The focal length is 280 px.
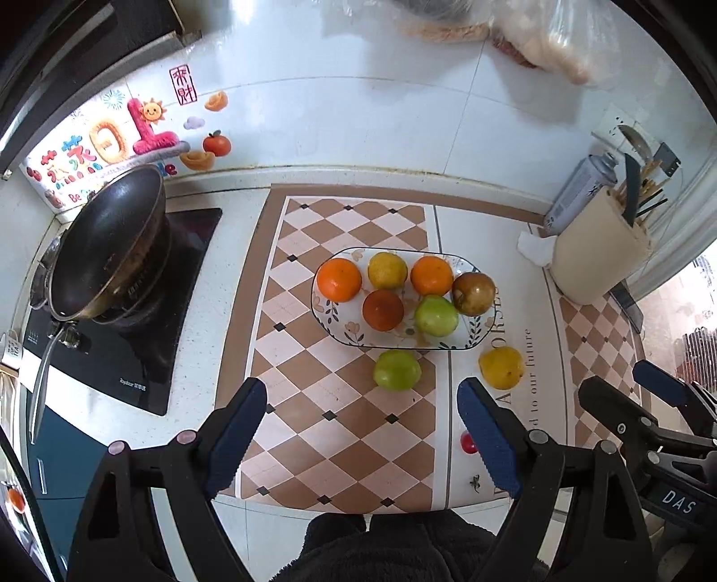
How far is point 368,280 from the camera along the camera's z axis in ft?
1.39

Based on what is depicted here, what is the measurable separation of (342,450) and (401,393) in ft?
0.37

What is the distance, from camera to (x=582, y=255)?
0.37 meters

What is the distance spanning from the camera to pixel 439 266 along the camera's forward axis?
38.1cm

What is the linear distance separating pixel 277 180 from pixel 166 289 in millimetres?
304

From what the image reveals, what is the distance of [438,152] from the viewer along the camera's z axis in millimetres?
442

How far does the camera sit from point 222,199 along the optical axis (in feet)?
1.64

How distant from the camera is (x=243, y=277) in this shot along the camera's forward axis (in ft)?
1.39

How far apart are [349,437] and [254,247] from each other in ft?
1.13

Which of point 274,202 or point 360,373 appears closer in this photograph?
point 360,373

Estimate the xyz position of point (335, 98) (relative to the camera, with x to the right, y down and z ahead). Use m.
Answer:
(-0.040, -0.329, 0.348)

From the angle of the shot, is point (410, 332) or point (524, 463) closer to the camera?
point (524, 463)

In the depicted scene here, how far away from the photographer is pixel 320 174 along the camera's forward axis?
493mm

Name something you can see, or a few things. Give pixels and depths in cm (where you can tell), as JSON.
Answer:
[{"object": "floral plate", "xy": [479, 334], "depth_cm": 37.7}, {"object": "spray can", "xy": [578, 188], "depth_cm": 38.0}, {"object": "yellow fruit", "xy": [501, 367], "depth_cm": 32.7}, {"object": "induction cooktop", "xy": [134, 366], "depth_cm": 34.4}, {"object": "green fruit", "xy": [397, 370], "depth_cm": 32.7}, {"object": "black wok", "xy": [107, 250]}]

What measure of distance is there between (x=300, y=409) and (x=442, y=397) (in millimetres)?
198

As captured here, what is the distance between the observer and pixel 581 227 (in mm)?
356

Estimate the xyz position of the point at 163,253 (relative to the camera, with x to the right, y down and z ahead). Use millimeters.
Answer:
(-333, -86, 371)

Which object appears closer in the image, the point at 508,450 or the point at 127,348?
the point at 508,450
